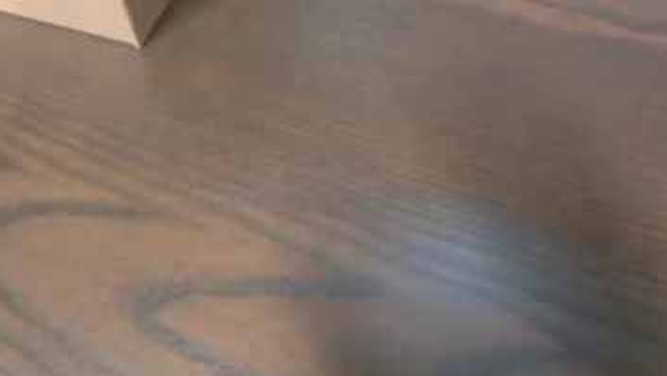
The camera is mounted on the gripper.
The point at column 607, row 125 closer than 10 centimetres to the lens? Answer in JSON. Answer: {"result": false}
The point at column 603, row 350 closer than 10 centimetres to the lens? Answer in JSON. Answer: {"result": false}
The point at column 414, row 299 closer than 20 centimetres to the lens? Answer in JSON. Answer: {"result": false}
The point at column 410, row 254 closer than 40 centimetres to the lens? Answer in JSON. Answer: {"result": true}
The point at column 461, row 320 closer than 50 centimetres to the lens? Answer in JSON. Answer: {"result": true}
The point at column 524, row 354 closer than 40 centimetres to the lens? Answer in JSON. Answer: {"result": true}
